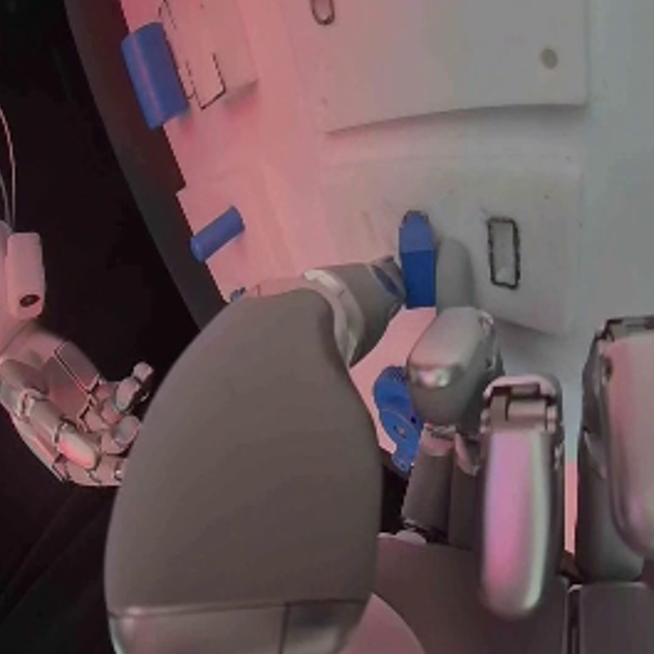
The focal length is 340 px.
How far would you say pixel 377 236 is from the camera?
0.158m

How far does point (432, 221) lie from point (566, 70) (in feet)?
0.226

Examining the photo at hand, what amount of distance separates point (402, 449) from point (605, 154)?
19.8 centimetres

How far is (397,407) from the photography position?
0.212 m

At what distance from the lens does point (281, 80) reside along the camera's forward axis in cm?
15.7

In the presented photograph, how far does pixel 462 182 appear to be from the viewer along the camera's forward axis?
0.357 ft

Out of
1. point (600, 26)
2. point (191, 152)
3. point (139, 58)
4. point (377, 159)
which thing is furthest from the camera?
point (191, 152)

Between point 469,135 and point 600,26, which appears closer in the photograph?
point 600,26

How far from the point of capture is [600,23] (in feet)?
0.184

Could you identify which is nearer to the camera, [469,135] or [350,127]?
[469,135]

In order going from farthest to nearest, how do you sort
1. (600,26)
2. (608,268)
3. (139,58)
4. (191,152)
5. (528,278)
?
(191,152) > (139,58) > (528,278) > (608,268) > (600,26)

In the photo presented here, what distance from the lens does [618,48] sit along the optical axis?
5.6cm

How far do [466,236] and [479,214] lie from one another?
0.034 ft

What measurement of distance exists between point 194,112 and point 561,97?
0.808 feet

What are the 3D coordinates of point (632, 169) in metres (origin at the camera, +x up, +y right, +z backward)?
(0.039, 0.086, -0.068)

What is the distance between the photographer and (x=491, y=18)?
73 millimetres

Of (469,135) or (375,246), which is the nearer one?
(469,135)

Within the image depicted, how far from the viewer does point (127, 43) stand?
0.192 m

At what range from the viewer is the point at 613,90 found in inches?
2.45

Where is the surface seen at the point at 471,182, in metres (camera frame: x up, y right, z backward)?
(0.041, 0.049, -0.106)

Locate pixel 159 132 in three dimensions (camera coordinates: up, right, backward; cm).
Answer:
(15.5, -17.3, -30.6)

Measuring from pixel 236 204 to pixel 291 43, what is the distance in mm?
120
